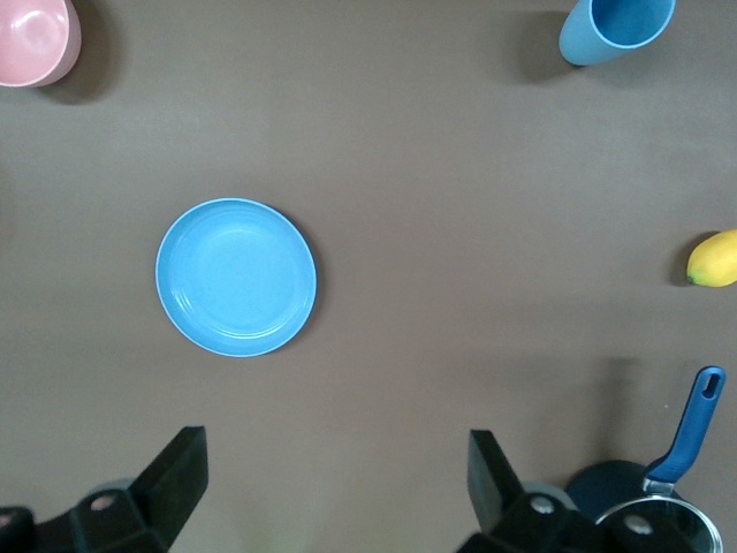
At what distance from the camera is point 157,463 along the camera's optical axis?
0.407 feet

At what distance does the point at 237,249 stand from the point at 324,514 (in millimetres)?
393

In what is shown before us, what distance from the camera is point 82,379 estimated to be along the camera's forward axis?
0.598 m

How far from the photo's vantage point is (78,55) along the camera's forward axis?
52.0cm

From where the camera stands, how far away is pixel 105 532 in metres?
0.096

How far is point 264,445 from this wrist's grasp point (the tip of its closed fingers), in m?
0.499

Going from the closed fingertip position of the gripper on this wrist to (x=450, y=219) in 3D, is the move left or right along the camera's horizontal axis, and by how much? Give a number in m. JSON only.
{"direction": "right", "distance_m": 0.109}

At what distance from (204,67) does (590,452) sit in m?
0.701

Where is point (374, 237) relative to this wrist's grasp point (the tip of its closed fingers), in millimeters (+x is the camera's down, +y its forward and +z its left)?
(-110, 391, -15)

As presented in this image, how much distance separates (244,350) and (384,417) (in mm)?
205

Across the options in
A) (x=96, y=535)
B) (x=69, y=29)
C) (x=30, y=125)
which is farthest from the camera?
(x=30, y=125)

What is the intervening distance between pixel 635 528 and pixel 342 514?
616 millimetres

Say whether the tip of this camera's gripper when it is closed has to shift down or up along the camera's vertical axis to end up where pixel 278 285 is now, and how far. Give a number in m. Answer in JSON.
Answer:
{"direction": "up", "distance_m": 0.051}

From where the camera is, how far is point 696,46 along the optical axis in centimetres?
50.8

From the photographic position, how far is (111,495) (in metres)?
0.110

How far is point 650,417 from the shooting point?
1.956 feet

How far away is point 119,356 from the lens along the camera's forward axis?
59.1 centimetres

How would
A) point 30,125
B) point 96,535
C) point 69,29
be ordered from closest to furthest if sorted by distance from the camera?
point 96,535 → point 69,29 → point 30,125

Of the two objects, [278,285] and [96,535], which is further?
[278,285]

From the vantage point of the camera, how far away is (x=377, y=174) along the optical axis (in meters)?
0.540

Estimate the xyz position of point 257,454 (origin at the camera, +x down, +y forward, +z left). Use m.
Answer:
(0.244, 0.615, 0.158)

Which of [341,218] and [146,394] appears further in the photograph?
[146,394]

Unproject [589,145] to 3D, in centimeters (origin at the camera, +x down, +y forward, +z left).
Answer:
(-15.9, 53.0, -26.0)

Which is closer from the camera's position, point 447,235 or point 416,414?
point 447,235

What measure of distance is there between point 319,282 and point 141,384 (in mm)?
283

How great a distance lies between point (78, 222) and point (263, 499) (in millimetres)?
446

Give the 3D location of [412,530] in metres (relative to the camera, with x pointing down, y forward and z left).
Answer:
(0.362, 0.635, -0.059)
